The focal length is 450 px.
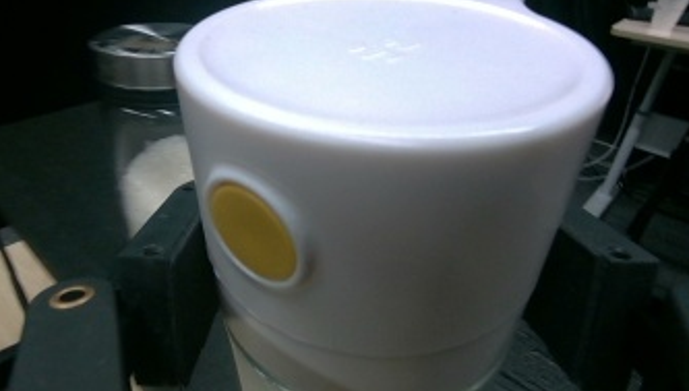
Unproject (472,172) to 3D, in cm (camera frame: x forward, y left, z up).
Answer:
(5.3, -1.5, 0.3)

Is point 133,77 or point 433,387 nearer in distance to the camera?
point 433,387

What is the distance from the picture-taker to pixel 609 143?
282.6 cm

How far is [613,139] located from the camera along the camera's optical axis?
280.7 centimetres

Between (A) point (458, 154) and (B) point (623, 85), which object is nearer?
(A) point (458, 154)

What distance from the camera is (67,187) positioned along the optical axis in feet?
1.111

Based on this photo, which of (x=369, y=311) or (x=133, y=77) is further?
(x=133, y=77)

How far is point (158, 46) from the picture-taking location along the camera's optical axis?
238 millimetres

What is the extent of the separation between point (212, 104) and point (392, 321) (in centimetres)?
3.9

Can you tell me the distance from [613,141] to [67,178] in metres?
3.100

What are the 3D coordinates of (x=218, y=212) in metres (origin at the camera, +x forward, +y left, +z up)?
(0.065, 0.019, -0.002)

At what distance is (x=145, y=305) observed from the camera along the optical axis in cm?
7.3

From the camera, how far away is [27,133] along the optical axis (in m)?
0.407

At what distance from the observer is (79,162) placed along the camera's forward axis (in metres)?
0.371

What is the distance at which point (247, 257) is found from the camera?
6.6cm

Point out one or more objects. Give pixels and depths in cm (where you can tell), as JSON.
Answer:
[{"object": "white-lidded jar", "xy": [390, 197], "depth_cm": 5.4}, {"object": "glass jar", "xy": [135, 125]}]

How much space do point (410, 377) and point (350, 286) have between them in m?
0.023

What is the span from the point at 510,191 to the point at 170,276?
0.174ft
